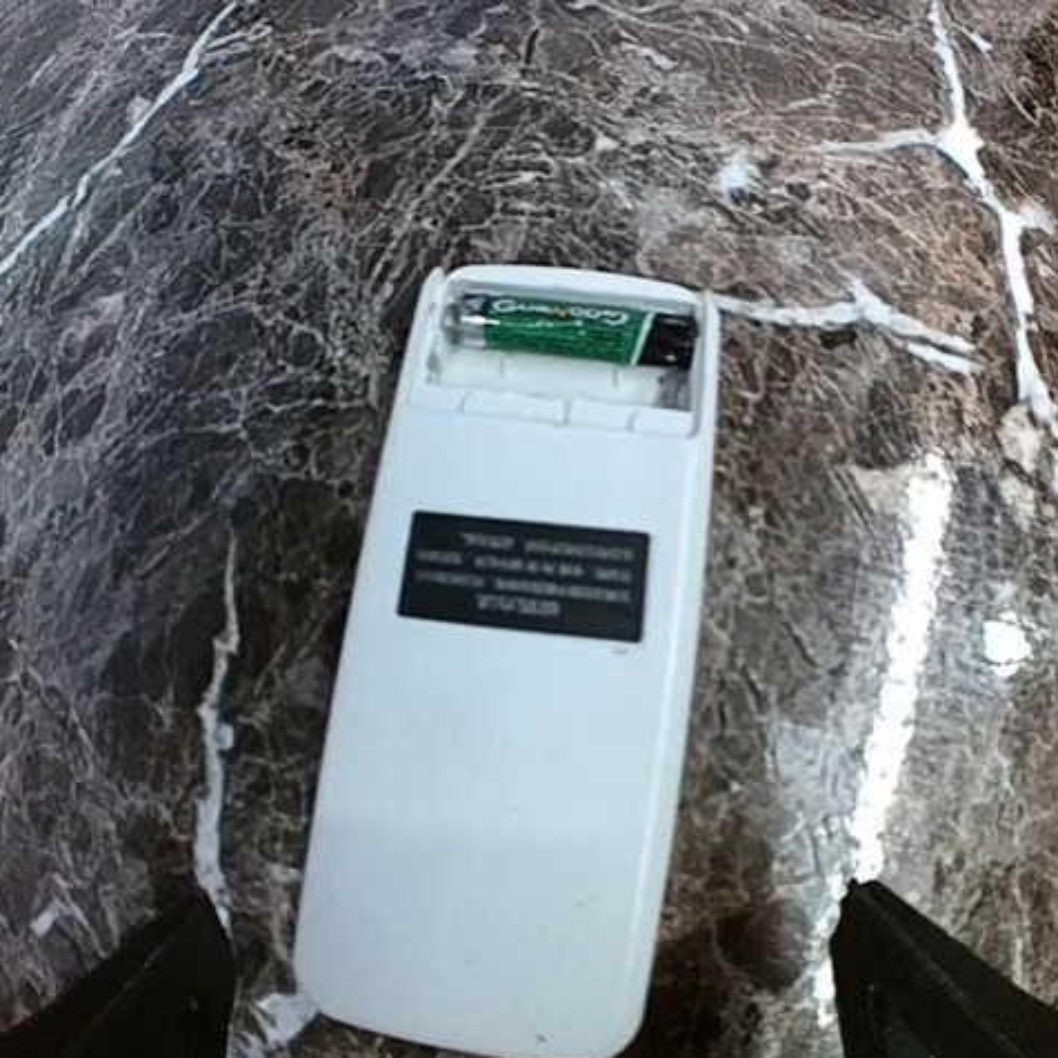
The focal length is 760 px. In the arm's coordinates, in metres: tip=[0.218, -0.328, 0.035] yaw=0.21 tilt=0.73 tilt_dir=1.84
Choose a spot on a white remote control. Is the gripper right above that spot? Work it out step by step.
White remote control: at (512, 732)
Going straight down, the gripper lands at: (538, 930)
Gap right in the image: about -0.003 m
Gap up in the image: about 0.029 m
Image right, in the arm's axes = (cos(yaw), sin(yaw)) = (cos(0.21), sin(0.21)) = (0.978, 0.208)
Image up, in the arm's axes = (-sin(yaw), cos(yaw)) = (-0.208, 0.978)
Move = gap right * image right + gap up * image up = -0.003 * (0.978, 0.208) + 0.029 * (-0.208, 0.978) = (-0.009, 0.028) m
New position = tip + move = (0.218, -0.328) + (-0.009, 0.028) = (0.209, -0.300) m
Distance to move = sqrt((-0.009)^2 + 0.028^2) = 0.029 m
Lined up (within 0.02 m)? 0.029 >= 0.02, so no
